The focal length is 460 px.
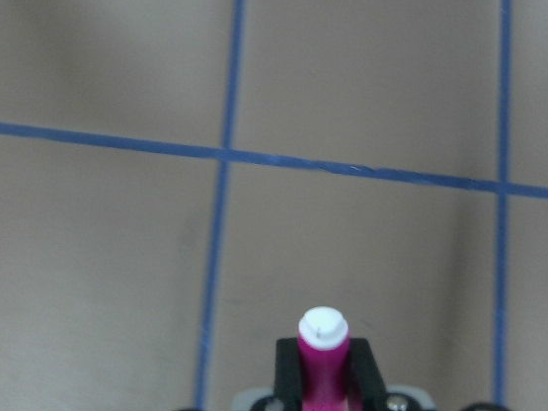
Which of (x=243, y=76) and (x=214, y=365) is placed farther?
(x=243, y=76)

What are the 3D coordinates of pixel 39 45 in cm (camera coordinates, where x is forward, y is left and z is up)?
(40.2, 20.2, 13.8)

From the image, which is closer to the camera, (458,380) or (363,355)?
(363,355)

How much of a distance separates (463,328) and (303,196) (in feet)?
0.557

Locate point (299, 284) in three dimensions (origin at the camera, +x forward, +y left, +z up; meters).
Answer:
(0.376, -0.021, -0.064)

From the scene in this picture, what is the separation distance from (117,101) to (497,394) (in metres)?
0.396

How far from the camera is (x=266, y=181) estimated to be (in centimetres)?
38.6

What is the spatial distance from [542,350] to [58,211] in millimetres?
413

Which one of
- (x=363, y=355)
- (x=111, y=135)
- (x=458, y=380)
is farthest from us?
(x=111, y=135)

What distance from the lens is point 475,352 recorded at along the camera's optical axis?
14.51 inches

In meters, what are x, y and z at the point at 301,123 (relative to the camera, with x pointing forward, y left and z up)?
(0.392, -0.024, 0.071)

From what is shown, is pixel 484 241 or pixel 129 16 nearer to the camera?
pixel 484 241

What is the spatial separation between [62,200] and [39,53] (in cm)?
13.0

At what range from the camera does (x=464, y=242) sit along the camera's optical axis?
37.9 centimetres

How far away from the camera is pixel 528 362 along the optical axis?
367mm

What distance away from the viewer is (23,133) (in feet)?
1.290

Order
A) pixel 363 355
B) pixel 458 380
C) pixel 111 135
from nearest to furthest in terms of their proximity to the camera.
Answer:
pixel 363 355, pixel 458 380, pixel 111 135

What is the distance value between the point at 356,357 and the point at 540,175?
1.059 ft

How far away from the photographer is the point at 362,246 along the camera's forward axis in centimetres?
37.9

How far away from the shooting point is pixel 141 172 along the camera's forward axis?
0.388 meters

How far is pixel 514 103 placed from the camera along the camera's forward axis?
1.285 ft

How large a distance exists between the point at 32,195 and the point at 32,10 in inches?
6.43

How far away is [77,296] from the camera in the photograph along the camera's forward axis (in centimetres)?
37.7
